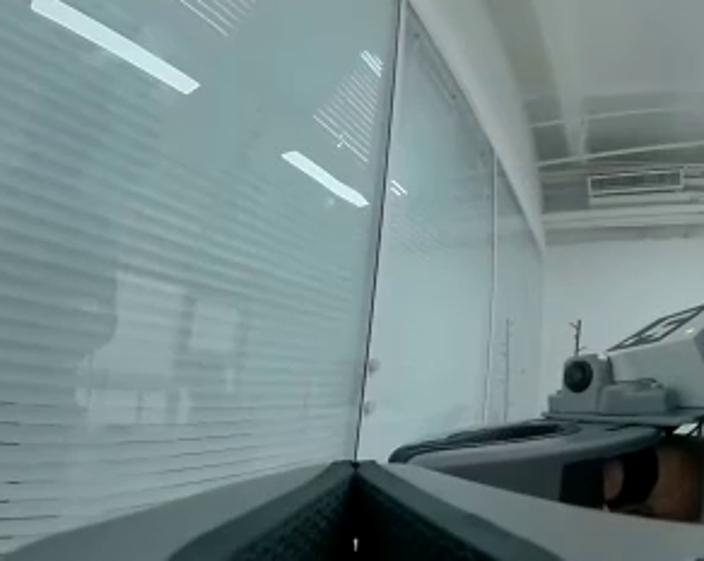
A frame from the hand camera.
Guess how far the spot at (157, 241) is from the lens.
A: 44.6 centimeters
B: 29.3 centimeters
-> A
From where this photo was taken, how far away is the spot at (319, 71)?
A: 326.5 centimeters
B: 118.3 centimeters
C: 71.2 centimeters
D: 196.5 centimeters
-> C
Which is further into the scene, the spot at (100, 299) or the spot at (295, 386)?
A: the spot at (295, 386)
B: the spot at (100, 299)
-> A
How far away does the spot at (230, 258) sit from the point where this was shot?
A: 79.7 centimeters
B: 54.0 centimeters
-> B
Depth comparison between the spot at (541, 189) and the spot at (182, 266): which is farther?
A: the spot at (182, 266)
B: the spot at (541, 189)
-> B
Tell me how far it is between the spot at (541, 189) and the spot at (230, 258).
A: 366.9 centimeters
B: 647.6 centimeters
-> A
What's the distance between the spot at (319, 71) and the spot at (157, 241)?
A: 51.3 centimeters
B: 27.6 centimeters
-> A
